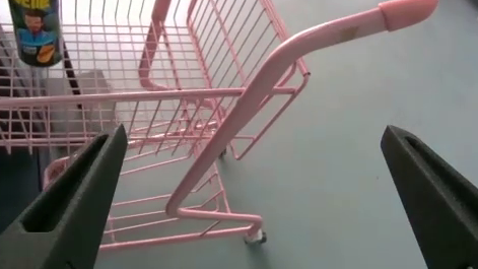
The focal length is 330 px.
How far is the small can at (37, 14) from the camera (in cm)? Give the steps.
True span ≈ 6.0 cm
Edges: (13, 17), (57, 12)
Apparent span = √((57 - 13)² + (17 - 12)²) = 44 px
Distance from the camera = focal length · true span / apparent span = 330 · 6.0 / 44 = 45.0 cm
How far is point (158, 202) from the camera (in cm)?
111.1
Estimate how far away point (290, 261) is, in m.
1.107
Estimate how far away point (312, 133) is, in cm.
138.7
